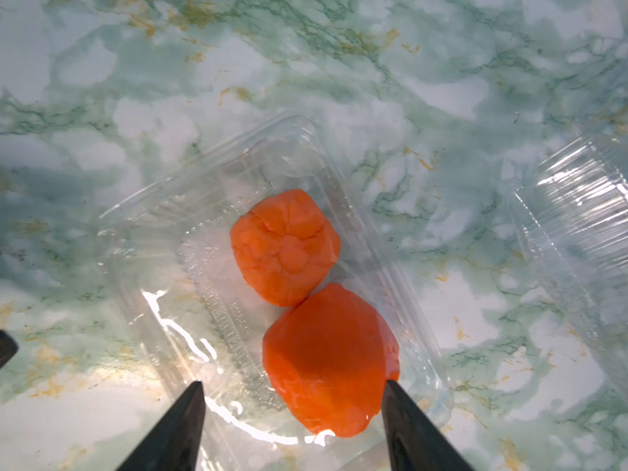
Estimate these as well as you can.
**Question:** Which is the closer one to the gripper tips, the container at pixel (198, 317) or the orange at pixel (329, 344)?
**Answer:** orange

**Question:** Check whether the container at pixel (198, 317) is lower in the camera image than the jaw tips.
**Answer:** no

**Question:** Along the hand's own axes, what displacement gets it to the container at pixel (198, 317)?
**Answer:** left by 64 mm; down by 48 mm; forward by 91 mm

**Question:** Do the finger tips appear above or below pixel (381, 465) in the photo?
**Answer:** above

